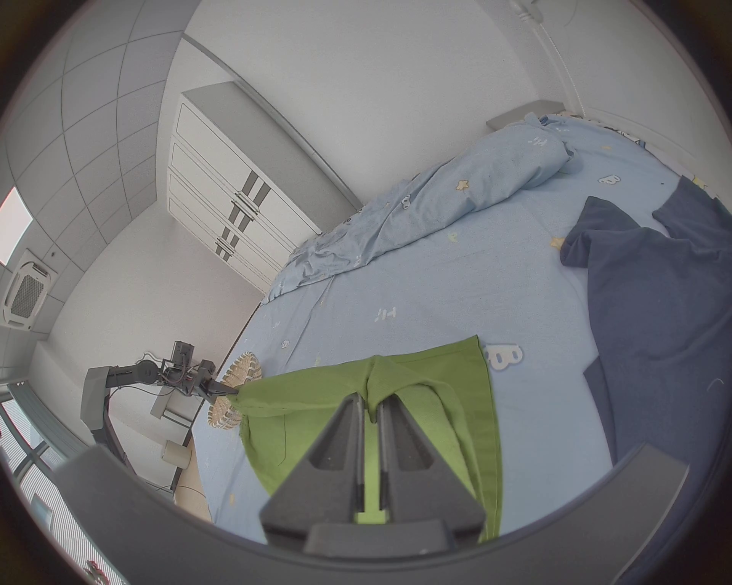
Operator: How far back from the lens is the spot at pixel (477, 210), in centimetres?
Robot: 40.5 cm
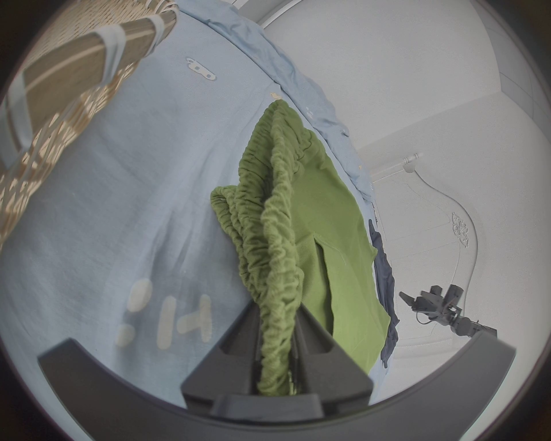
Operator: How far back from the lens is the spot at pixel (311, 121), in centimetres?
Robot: 40.7 cm
